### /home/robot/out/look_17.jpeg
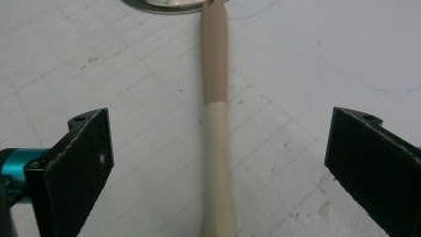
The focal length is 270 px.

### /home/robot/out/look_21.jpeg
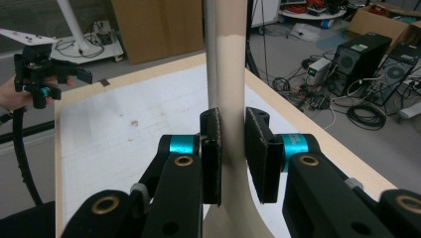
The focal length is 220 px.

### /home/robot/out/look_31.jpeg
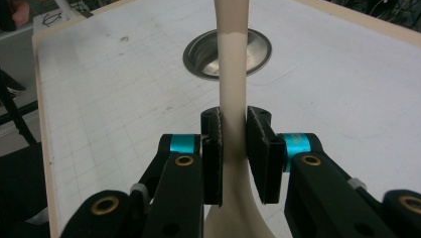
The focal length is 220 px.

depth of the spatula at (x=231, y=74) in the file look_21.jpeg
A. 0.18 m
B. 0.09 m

B.

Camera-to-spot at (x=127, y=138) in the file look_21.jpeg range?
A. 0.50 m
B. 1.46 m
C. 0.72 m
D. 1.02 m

A.

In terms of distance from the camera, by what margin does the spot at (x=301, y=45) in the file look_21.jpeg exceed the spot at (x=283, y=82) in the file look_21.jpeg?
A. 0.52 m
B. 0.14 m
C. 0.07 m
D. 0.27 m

A.

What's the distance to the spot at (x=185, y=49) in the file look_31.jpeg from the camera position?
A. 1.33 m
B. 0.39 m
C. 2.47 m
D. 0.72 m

B.

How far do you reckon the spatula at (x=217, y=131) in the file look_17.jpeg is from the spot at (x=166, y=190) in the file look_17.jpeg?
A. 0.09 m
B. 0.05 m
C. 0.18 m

B.

